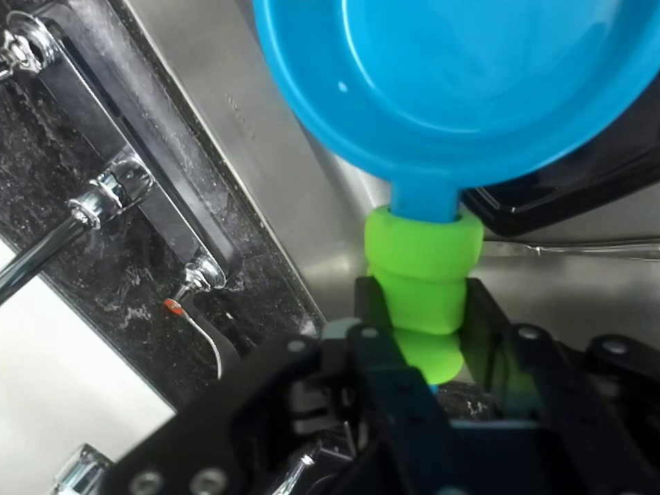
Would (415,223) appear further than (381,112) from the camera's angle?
No

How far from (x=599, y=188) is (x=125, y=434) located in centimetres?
47.1

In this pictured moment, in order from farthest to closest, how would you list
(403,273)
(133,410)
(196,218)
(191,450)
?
(133,410) > (196,218) > (403,273) > (191,450)

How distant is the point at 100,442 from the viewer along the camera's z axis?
476mm

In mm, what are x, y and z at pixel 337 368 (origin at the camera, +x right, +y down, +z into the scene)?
(2, 29, 121)

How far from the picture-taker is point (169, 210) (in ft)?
1.38

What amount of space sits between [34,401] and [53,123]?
22.9 cm

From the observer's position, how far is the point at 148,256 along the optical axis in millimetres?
475

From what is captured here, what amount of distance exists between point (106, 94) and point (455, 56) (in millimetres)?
280

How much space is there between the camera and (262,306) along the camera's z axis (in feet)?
1.64

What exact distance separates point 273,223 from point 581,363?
34.7 centimetres

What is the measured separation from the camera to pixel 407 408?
0.09 metres

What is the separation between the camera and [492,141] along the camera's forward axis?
0.533 feet

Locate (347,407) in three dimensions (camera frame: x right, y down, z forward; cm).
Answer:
(0.4, 3.9, 12.3)

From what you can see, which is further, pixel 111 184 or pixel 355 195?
pixel 355 195

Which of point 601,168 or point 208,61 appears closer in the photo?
point 601,168

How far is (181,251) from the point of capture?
44.9 centimetres

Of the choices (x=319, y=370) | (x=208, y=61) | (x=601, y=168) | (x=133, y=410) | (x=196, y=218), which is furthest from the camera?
(x=133, y=410)

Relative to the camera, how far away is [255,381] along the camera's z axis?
0.344 ft

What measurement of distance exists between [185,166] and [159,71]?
0.07 meters

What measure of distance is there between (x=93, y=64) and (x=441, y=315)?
313 millimetres

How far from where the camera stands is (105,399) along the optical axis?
1.536ft

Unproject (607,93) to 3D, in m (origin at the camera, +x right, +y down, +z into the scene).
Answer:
(0.068, -0.038, 0.123)
